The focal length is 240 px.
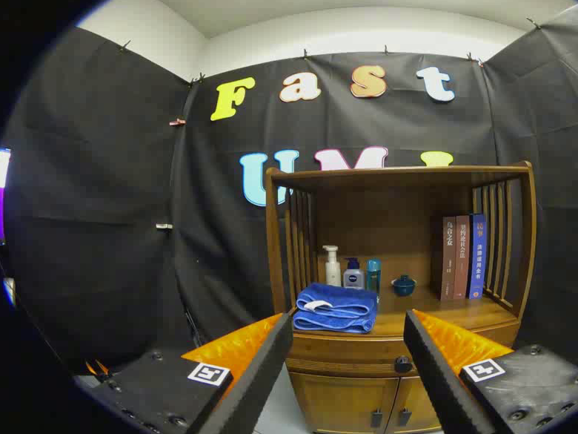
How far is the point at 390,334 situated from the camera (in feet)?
1.37

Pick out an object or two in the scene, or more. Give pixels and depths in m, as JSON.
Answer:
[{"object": "folded blue towel", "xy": [336, 309], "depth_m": 0.485}, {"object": "blue-and-white bottle", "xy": [353, 274], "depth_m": 0.674}, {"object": "small dark blue bowl", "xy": [404, 285], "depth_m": 0.612}, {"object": "drawer", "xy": [344, 366], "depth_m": 0.439}, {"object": "tabletop", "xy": [452, 315], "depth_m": 0.433}]

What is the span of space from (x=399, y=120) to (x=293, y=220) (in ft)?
3.00

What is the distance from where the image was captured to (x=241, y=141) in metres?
1.30

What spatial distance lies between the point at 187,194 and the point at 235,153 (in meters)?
0.39

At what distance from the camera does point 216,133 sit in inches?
53.02

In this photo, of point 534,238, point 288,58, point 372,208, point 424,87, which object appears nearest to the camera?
point 534,238

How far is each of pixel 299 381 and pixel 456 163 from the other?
1.24m

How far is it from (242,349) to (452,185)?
28.82 inches

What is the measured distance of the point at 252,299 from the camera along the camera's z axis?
1249 millimetres

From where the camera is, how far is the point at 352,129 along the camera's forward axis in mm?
1146

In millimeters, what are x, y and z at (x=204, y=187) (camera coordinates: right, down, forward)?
(-480, -184, 1304)

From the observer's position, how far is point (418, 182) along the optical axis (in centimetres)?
55.8

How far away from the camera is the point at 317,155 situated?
1188 millimetres

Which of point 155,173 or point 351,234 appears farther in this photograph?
point 155,173

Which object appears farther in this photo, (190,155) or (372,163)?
(190,155)

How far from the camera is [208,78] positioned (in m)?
1.45

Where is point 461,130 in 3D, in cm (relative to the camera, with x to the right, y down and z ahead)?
(87.7, -53.4, 96.5)
